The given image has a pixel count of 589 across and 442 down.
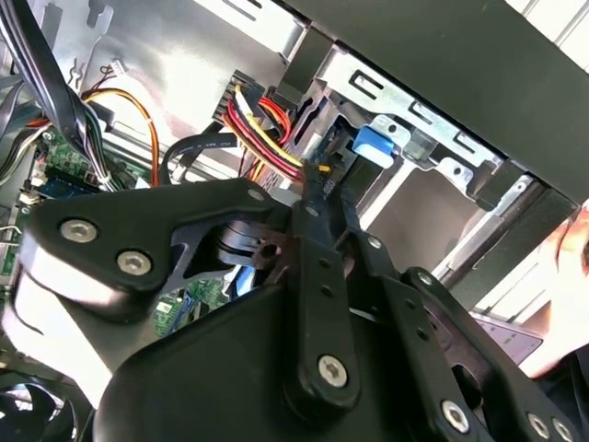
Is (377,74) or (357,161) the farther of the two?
(357,161)

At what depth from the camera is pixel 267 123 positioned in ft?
0.66

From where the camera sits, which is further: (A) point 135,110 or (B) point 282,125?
(A) point 135,110

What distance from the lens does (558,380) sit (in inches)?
19.78

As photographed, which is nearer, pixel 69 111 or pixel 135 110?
pixel 69 111

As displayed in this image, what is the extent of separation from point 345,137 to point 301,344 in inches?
4.07

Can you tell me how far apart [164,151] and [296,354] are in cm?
26.6

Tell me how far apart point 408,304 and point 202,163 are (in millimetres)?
248

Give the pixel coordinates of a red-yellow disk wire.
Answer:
(268, 138)

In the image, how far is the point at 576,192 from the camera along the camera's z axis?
0.14 m

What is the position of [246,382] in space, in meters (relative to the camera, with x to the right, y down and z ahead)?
(-0.008, 0.029, 0.064)

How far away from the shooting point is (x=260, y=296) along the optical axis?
84 mm

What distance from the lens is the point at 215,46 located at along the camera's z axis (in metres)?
0.27

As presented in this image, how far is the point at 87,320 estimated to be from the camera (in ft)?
0.22

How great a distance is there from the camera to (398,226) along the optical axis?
0.805ft

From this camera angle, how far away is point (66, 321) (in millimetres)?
67

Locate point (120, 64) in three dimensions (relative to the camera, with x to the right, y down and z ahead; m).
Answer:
(-0.126, -0.113, 0.264)

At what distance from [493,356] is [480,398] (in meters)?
0.01
